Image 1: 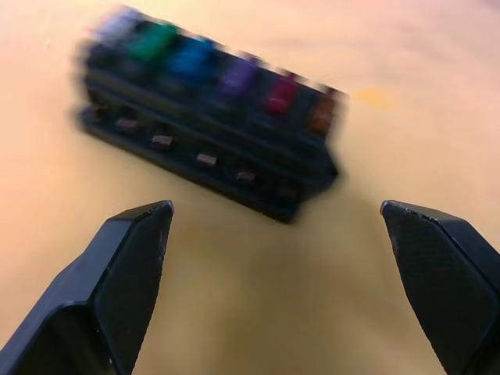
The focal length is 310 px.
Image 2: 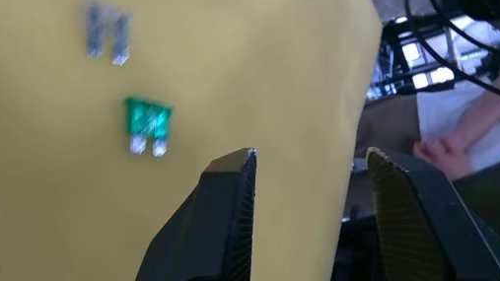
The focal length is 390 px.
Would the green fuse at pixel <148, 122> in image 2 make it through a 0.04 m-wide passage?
yes
